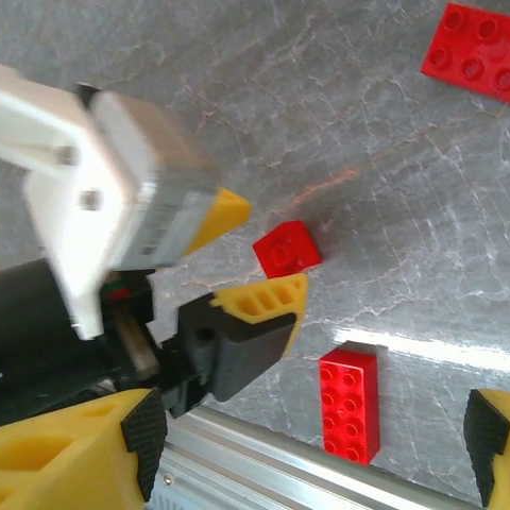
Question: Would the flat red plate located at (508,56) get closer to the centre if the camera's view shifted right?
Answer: yes

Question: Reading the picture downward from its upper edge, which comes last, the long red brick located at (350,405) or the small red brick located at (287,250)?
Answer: the long red brick

